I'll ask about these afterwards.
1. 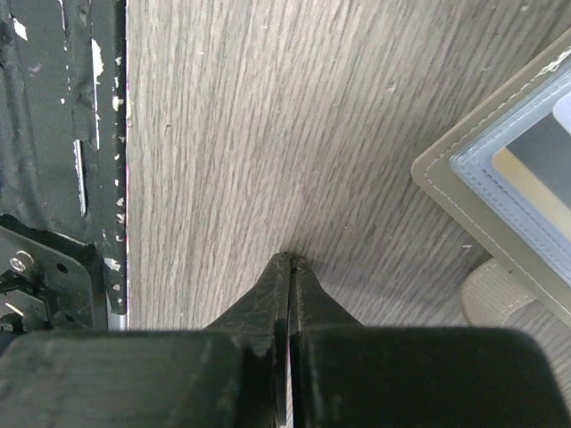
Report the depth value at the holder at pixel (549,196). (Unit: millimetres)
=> roughly 94 mm
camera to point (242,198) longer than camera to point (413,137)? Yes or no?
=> yes
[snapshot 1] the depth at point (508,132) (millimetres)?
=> roughly 94 mm
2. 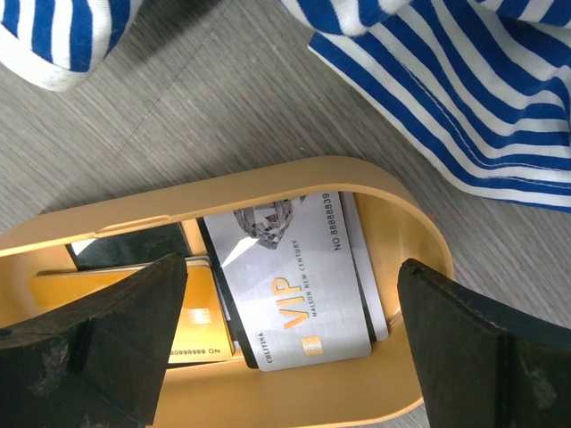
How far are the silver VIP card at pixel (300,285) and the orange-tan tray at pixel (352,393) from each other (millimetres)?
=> roughly 51 mm
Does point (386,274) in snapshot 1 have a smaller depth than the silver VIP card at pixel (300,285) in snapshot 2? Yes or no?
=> yes
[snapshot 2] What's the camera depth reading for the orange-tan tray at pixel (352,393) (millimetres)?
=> roughly 161 mm
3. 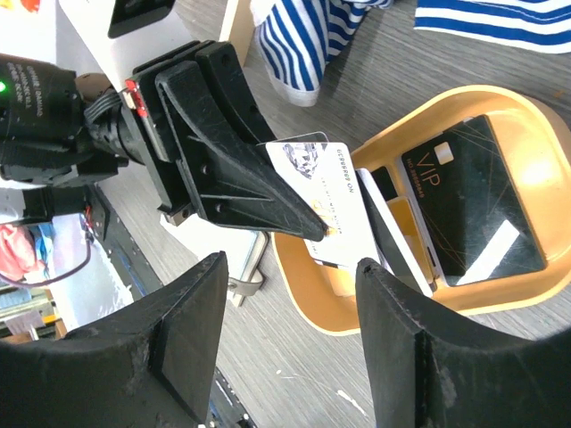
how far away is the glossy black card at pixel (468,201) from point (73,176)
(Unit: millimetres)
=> roughly 280 mm
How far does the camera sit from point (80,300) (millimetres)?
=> roughly 913 mm
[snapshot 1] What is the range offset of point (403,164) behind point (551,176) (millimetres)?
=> roughly 24 mm
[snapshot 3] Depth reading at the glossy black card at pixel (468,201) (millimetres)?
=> roughly 209 mm
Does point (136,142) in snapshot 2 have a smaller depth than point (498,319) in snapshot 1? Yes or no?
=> no
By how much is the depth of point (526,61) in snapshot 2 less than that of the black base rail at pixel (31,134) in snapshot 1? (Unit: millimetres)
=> 53 mm
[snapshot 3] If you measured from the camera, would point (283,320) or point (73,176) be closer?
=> point (73,176)
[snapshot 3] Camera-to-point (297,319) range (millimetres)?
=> roughly 345 mm
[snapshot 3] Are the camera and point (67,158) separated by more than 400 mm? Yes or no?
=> no
